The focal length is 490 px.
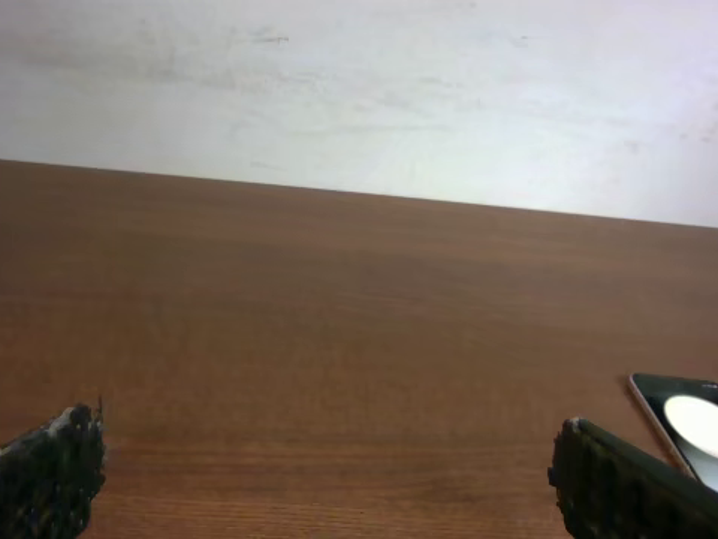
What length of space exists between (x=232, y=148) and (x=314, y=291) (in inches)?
10.19

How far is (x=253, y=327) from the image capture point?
0.38 metres

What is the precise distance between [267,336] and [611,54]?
0.50 m

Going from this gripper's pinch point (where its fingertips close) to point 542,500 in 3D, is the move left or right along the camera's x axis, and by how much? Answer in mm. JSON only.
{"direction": "right", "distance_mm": 110}

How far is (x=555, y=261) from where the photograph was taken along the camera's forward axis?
21.16 inches

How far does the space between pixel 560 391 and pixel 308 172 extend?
390mm

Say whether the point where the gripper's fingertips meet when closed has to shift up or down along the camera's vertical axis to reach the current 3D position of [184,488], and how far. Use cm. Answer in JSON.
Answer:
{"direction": "down", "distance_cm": 8.4}

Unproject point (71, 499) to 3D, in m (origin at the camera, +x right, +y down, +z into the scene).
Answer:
(-0.051, 0.040, 0.082)

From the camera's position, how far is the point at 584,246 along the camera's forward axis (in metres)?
0.58

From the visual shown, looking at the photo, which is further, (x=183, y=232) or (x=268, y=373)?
(x=183, y=232)

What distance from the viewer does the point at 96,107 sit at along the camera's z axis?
0.56m

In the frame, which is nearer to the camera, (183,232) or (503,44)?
(183,232)

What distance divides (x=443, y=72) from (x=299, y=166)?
20.2 cm

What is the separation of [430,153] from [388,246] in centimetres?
15.9

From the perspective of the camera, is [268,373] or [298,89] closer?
[268,373]

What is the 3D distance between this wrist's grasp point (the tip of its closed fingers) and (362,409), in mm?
235

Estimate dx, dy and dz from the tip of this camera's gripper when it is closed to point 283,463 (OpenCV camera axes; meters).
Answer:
(-0.038, 0.078, 0.183)

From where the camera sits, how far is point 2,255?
41.3 cm

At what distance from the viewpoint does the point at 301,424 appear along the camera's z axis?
0.30 metres

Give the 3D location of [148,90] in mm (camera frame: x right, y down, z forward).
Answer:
(-244, -207, 550)

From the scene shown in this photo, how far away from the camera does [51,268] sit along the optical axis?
408mm

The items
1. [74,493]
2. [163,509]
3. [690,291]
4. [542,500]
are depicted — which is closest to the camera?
[74,493]

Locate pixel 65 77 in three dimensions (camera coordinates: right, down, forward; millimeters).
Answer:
(-337, -220, 537)

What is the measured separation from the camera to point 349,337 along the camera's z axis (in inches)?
15.06

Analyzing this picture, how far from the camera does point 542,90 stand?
1.888 feet

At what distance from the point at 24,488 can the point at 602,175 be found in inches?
27.14

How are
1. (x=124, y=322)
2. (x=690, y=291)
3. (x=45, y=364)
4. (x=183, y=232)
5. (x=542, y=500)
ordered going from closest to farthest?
(x=542, y=500)
(x=45, y=364)
(x=124, y=322)
(x=183, y=232)
(x=690, y=291)
